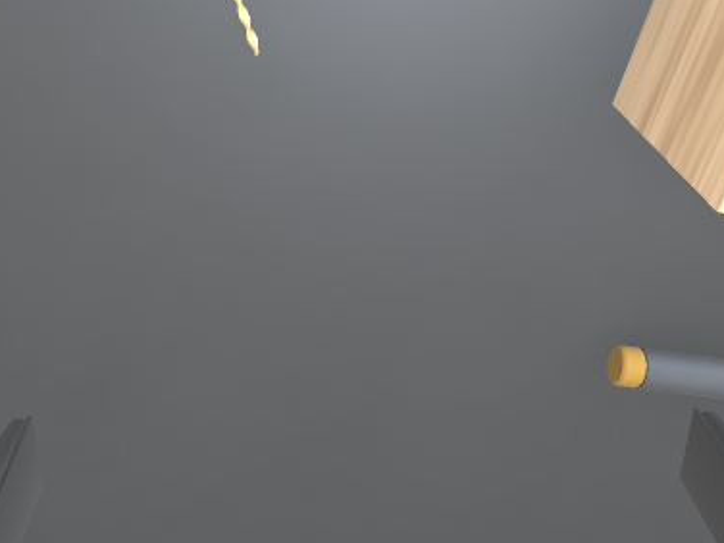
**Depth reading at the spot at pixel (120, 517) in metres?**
0.403

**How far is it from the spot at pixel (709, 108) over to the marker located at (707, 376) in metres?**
0.142

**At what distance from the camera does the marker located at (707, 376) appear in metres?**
0.373

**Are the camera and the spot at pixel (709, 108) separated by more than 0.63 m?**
no

